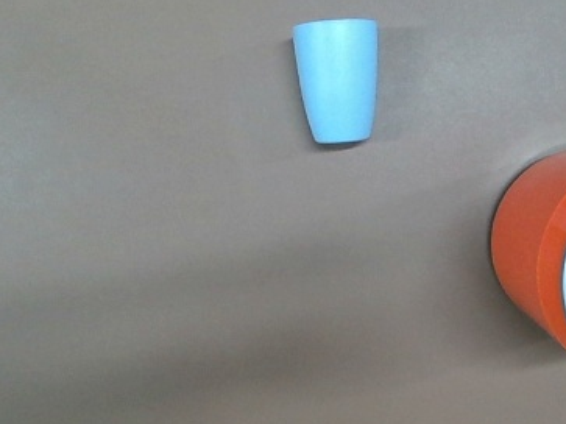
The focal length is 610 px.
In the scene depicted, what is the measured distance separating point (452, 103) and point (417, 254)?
0.16m

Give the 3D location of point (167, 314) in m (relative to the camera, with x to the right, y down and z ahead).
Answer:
(-0.122, 0.110, 0.662)

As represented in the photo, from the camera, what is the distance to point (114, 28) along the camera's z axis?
63.6cm

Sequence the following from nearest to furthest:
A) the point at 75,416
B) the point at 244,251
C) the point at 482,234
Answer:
the point at 482,234
the point at 244,251
the point at 75,416

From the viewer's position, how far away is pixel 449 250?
0.61 meters

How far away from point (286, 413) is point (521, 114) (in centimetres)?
40.4

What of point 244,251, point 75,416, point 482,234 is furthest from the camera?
point 75,416

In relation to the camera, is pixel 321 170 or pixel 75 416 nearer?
pixel 321 170

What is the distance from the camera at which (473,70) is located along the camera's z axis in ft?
1.93

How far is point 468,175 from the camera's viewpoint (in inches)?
23.64

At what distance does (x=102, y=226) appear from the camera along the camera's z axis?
2.171 ft

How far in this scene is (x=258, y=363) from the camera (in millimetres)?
654

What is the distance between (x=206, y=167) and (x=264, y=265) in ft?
0.38

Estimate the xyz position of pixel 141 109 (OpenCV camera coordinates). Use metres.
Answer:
(-0.141, -0.102, 0.642)

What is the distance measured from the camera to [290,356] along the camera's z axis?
64.8 cm

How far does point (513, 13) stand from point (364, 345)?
371 mm

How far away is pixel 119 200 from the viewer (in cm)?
65.6

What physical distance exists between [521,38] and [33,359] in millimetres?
615

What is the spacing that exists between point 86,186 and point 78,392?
22.7 centimetres

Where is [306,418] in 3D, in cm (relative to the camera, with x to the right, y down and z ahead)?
(2.6, 22.7, 65.3)

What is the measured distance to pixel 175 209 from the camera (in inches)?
25.53

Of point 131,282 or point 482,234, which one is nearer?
point 482,234

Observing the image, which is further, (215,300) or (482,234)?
(215,300)
